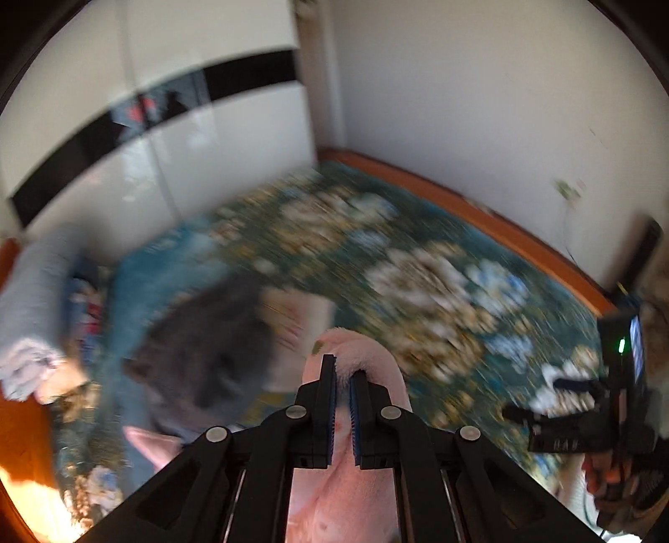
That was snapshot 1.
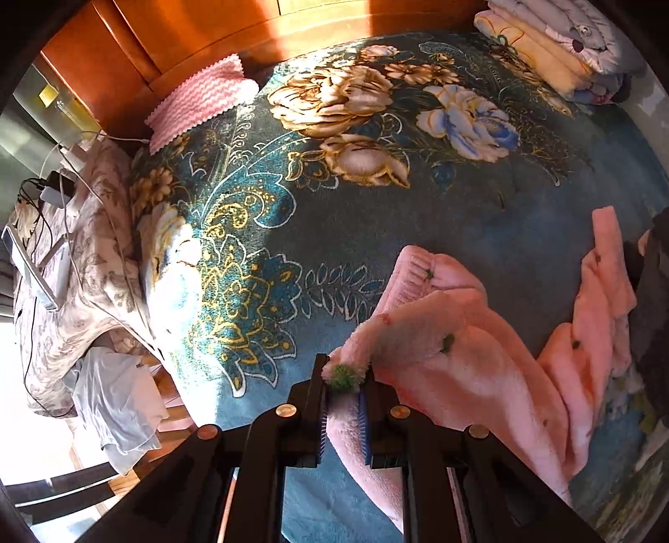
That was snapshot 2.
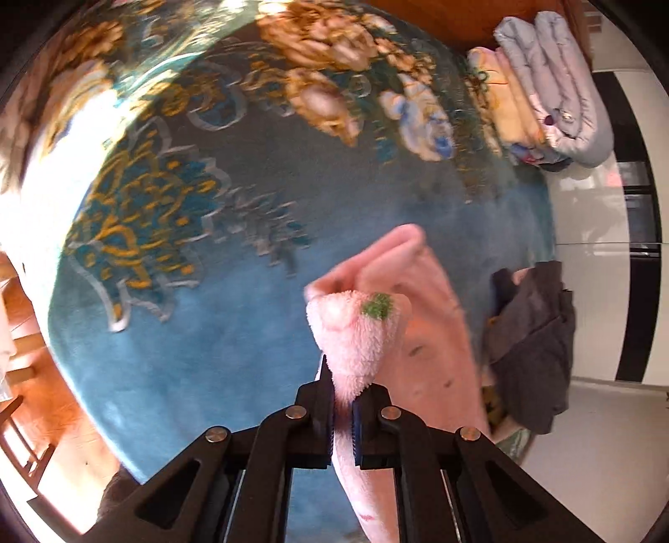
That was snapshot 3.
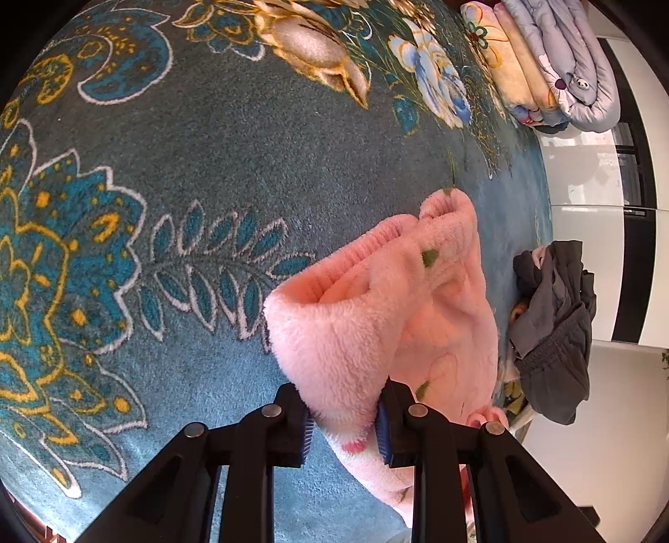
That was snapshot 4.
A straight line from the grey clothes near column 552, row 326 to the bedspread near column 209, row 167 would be 51.7 cm long.
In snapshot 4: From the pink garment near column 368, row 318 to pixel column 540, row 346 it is 44.5 cm.
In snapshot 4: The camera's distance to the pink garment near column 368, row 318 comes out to 8.8 cm.
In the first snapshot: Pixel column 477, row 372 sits 52.6 cm from the camera.
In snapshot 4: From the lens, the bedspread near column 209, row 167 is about 9.5 cm away.
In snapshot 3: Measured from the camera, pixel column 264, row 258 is 22.3 cm away.
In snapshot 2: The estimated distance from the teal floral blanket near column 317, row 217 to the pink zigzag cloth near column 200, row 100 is 37.6 cm.
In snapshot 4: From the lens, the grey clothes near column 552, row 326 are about 33.7 cm away.
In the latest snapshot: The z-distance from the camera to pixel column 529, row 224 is 50.7 cm.
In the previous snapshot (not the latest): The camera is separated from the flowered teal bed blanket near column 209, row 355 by 19.6 cm.
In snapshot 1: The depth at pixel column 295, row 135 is 148.0 cm.
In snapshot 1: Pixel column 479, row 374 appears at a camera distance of 52.2 cm.
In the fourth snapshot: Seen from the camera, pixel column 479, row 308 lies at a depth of 16.6 cm.
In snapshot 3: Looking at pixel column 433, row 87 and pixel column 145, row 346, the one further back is pixel column 433, row 87.
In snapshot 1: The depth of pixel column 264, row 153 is 144.3 cm.
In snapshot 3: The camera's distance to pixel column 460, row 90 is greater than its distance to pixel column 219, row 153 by 24.8 cm.
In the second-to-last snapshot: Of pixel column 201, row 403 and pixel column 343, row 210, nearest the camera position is pixel column 201, row 403.
